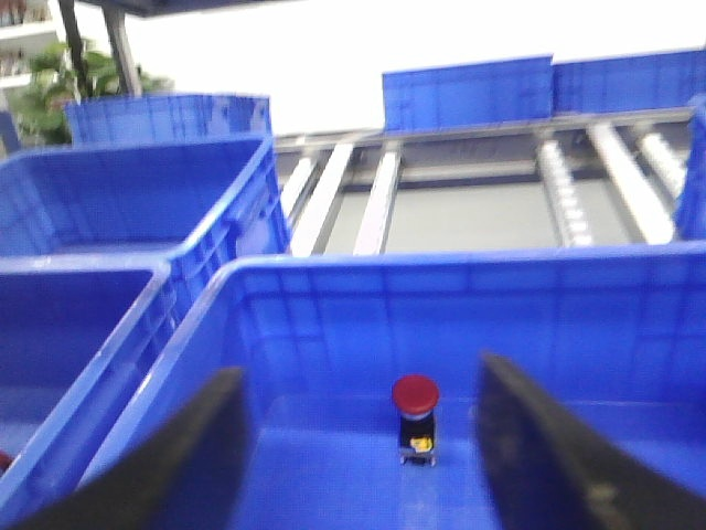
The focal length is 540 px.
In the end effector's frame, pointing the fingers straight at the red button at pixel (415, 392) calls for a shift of 4.9cm right and 18.3cm down.
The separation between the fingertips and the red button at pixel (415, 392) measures 32.5cm.
